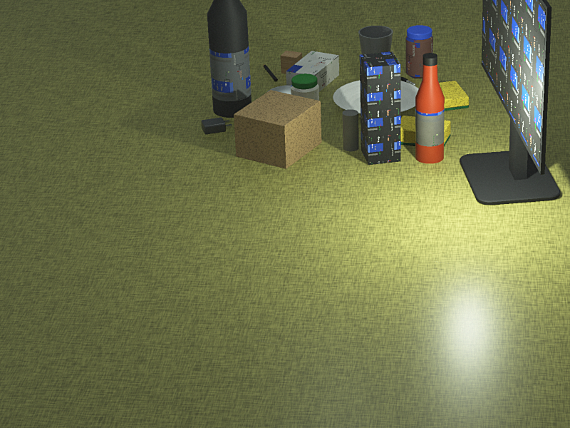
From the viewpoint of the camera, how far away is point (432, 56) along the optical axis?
328.3cm

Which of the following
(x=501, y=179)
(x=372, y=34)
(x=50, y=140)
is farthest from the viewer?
(x=372, y=34)

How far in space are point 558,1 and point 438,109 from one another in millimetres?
1002

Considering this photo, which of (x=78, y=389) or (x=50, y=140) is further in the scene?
(x=50, y=140)

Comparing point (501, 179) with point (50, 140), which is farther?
point (50, 140)

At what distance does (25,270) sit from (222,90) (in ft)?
2.480

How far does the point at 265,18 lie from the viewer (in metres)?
4.146

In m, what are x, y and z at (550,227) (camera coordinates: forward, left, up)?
(3.108, -0.512, -0.025)

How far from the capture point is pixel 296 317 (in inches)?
112.20

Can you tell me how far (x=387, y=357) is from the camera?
2726 mm

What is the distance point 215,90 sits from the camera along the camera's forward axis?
141.69 inches

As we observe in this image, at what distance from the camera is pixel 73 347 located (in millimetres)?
2790

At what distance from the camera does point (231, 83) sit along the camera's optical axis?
357.4 cm

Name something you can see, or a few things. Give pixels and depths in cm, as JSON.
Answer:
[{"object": "cylinder", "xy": [350, 130], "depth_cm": 341.3}, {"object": "sponge", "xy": [454, 95], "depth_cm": 360.5}]

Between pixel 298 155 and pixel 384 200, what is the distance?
0.260 meters

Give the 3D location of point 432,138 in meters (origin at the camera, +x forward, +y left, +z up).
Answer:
(3.342, -0.307, 0.158)

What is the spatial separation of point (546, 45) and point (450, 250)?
0.434 metres

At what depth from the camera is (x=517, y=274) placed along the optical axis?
9.687 ft
